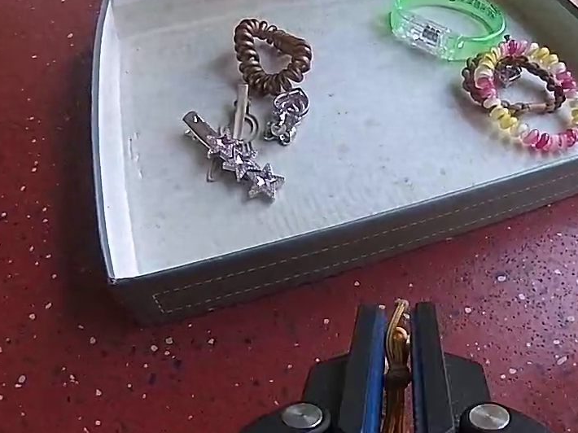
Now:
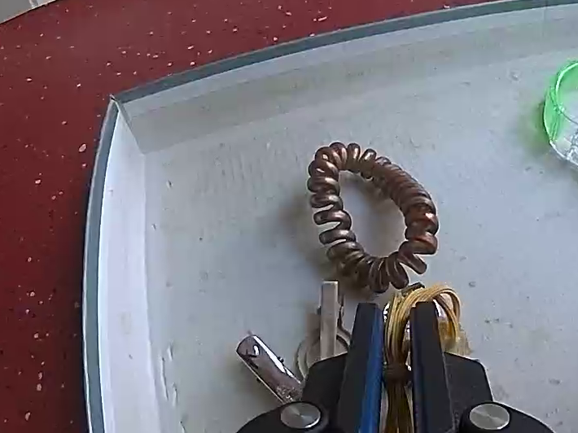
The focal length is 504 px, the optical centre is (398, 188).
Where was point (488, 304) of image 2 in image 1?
[340, 104]
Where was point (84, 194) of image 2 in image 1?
[72, 60]
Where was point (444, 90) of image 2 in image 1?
[326, 2]
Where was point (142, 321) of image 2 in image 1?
[117, 118]
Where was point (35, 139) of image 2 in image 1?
[29, 33]
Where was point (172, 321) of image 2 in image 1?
[138, 118]
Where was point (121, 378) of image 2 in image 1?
[107, 133]
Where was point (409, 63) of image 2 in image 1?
out of view
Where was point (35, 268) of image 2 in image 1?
[33, 104]
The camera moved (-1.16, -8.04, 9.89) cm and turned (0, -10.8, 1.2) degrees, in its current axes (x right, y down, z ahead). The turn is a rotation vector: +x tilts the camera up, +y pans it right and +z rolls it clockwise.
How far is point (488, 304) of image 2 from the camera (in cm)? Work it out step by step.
Match in image 1: (340, 104)
Lens distortion: small
With the camera's turn undone = (340, 104) rotated by (0, 10.8, -1.2) degrees = (434, 105)
Shift in y = 105 - 304 = -199 px
Pixels from centre = 105 - 188 = -83 px
Depth = (focal length · move down - pixels from centre · move ahead) / shift = (504 · (-8.04) - (-83) · 9.89) / (-199) = (-4052.16 - (-820.87)) / (-199) = -3231.29 / (-199) = 16.2 cm
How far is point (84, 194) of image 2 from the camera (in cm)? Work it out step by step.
Match in image 1: (72, 60)
Lens distortion: too large to triangulate
Estimated depth ≈ 19.9 cm
